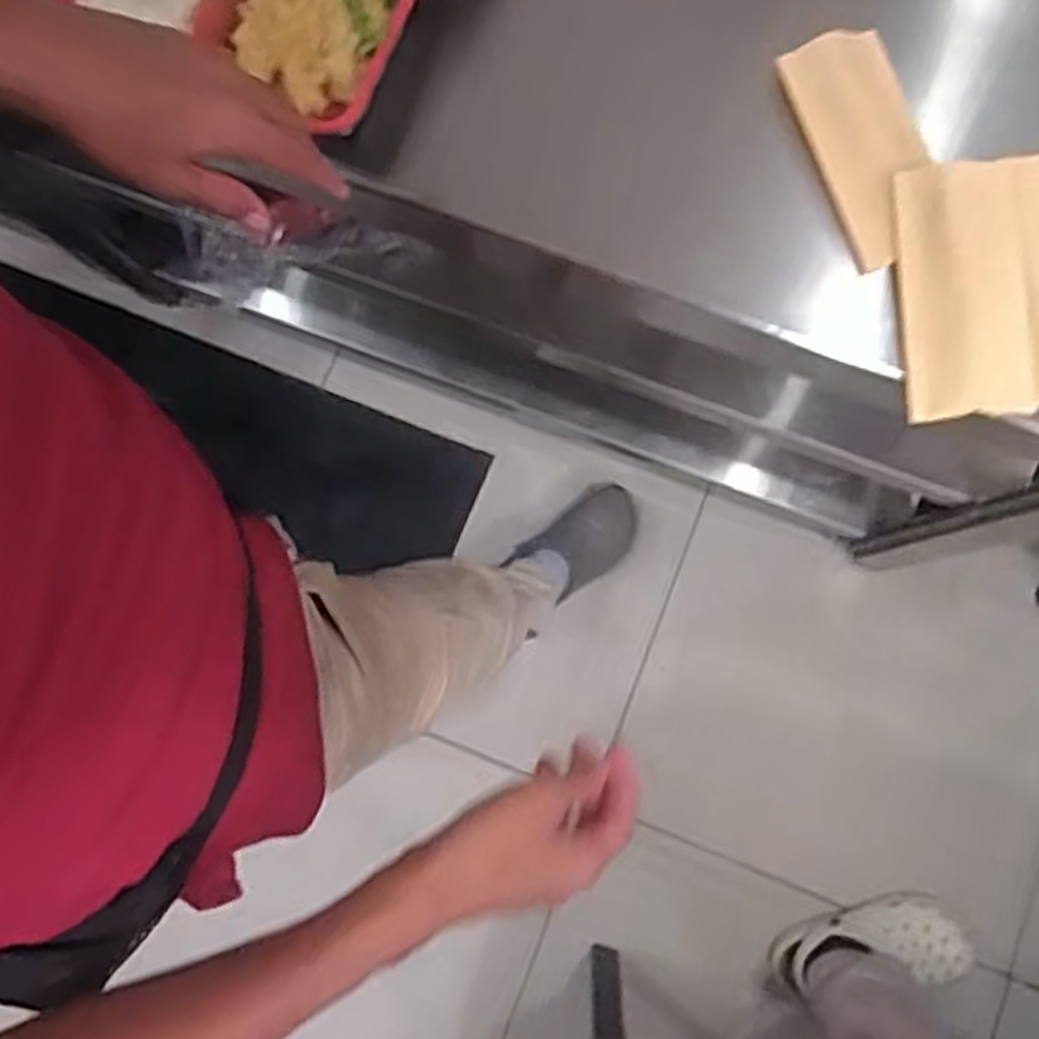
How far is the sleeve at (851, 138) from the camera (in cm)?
60.2
